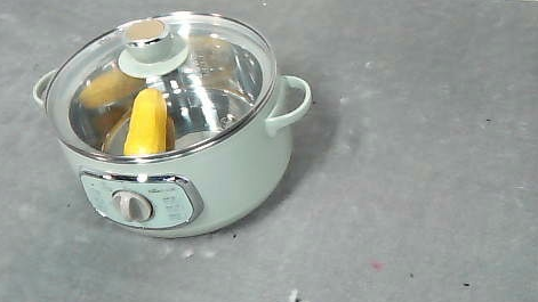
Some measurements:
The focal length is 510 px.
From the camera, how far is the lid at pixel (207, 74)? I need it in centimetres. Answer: about 59.5 centimetres
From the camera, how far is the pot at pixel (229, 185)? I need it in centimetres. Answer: about 50.9 centimetres
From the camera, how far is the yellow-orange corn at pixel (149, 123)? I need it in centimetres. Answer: about 56.3 centimetres
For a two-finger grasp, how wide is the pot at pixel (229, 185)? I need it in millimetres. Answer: about 222 millimetres
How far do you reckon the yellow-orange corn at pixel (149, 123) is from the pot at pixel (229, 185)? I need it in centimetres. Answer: about 13.0 centimetres
